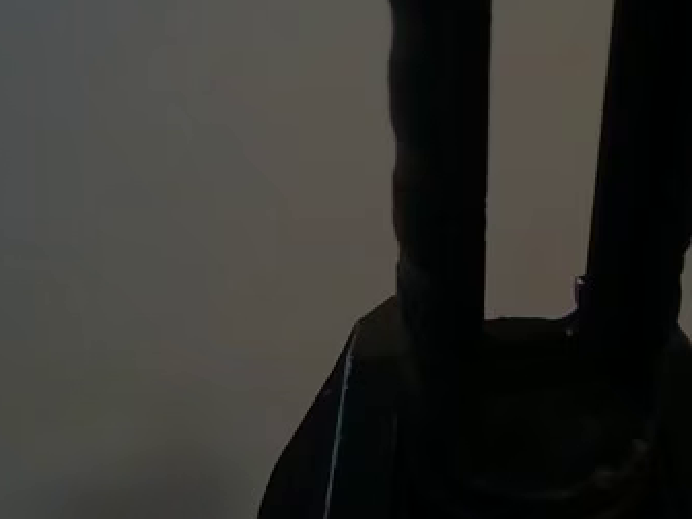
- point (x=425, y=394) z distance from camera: 3 in
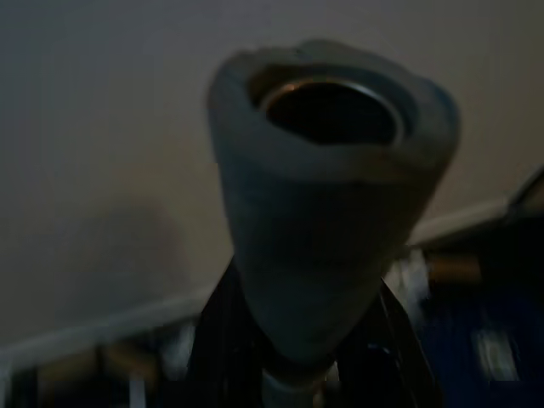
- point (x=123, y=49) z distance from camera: 10 in
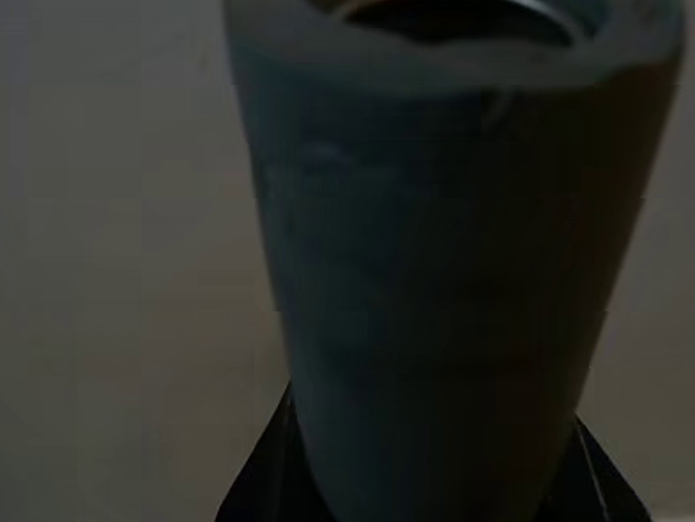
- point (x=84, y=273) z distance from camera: 17 in
